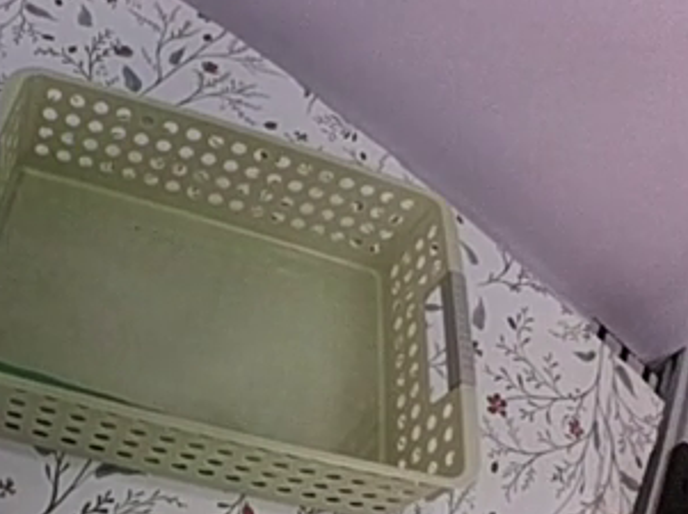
The actual distance between the spot at pixel x=140, y=430 and the spot at pixel x=60, y=119 is close to 211 mm.
The spot at pixel x=83, y=323 lies at roughly 435 mm from the camera.
From the viewpoint of this photo, the spot at pixel x=149, y=478 is 399 mm away.
The picture puts the spot at pixel x=200, y=359 at a depth of 456 mm.
The distance from the camera to the spot at pixel x=60, y=119 is 453 mm.
From the camera's viewpoint, the farther of the spot at pixel x=344, y=247 and the spot at pixel x=140, y=430 is the spot at pixel x=344, y=247.
